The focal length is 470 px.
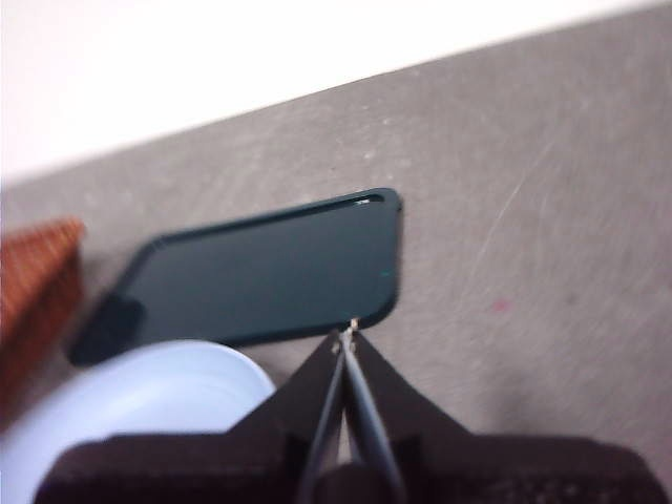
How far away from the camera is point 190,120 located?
2.615 feet

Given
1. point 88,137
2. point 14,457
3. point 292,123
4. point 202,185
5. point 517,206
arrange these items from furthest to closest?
point 88,137 → point 292,123 → point 202,185 → point 517,206 → point 14,457

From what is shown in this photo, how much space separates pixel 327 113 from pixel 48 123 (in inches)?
20.12

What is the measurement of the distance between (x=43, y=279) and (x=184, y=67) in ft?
1.615

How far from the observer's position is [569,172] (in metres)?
0.359

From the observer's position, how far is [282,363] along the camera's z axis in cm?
30.4

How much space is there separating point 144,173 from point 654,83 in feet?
2.135

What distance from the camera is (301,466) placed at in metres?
0.070

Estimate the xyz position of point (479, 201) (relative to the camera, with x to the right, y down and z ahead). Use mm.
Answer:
(105, -39, 370)

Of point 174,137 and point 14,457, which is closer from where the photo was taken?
point 14,457

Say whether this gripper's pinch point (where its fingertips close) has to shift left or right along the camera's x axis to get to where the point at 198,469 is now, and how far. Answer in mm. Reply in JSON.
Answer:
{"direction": "left", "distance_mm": 17}

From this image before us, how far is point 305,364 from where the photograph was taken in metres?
0.106

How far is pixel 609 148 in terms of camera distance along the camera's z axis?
14.38 inches

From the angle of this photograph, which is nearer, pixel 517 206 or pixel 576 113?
pixel 517 206

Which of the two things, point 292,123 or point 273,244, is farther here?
point 292,123

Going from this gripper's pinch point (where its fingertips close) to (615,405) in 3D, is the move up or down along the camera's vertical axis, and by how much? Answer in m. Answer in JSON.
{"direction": "down", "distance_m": 0.039}

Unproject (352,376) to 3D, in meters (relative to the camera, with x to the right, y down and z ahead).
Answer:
(0.002, 0.029, 0.107)

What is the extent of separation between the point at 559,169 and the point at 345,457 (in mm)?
271

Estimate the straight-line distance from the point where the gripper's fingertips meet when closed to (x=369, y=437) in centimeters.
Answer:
3.3

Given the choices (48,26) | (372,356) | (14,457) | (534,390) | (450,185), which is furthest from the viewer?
(48,26)

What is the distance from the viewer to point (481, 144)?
0.441 m

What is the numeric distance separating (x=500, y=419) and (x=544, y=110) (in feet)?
1.088

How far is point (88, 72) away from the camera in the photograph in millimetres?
763

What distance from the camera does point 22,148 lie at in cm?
85.0

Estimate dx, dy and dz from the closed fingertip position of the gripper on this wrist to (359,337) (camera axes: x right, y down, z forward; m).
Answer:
(0.003, -0.007, 0.001)

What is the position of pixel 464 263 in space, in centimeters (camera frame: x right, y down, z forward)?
(8.1, 0.8, 31.8)

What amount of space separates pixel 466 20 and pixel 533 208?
1.486 ft
